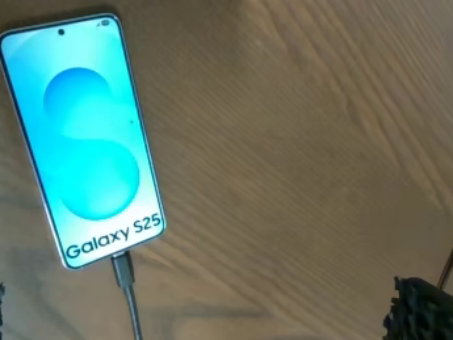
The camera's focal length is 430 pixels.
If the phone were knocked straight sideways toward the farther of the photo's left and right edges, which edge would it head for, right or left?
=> right
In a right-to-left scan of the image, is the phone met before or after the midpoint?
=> after
